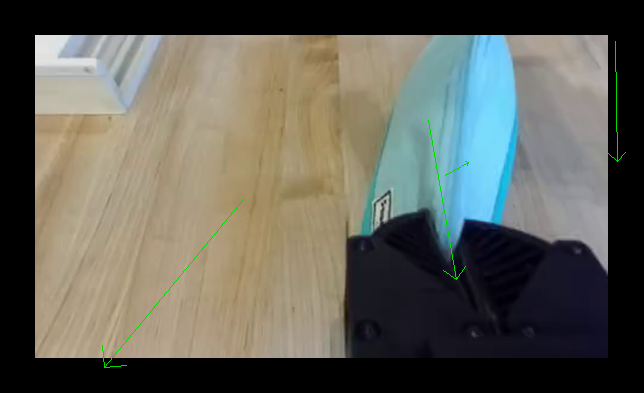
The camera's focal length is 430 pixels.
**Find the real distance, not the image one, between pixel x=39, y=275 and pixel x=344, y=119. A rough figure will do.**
237 mm

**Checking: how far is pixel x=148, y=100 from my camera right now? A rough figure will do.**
376 mm

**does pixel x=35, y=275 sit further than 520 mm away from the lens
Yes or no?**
no

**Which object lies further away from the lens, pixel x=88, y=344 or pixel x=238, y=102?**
pixel x=238, y=102

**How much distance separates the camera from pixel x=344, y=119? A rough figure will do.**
347 mm

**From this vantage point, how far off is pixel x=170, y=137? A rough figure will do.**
350 mm

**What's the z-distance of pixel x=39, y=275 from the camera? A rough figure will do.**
289 mm

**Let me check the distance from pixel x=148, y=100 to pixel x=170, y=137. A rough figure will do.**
52 mm

